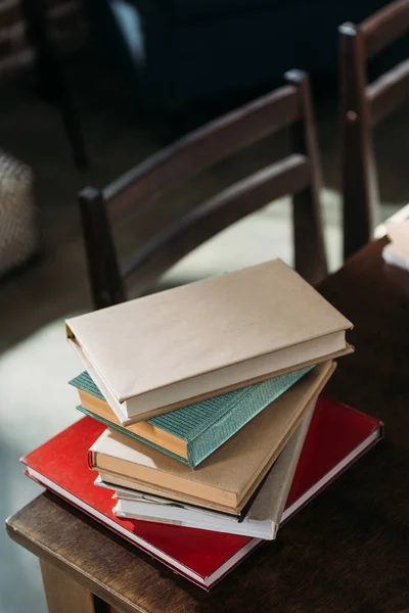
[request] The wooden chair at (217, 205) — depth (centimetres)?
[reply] Approximately 171.6 cm.
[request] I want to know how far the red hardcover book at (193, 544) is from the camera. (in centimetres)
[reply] I'd estimate 117.5 cm.
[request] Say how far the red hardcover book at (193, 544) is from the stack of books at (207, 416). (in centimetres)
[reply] The distance is about 11.1 cm.
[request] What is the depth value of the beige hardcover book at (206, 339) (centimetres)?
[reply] 119.7 cm or so.
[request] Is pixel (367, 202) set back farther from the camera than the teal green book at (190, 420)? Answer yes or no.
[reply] yes
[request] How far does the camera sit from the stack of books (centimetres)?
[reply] It's about 115.5 cm away.
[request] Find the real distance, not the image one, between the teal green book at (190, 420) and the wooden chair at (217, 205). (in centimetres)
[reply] About 60.6 cm, straight-line.
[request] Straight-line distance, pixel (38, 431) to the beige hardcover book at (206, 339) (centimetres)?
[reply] That's roughly 121.6 cm.
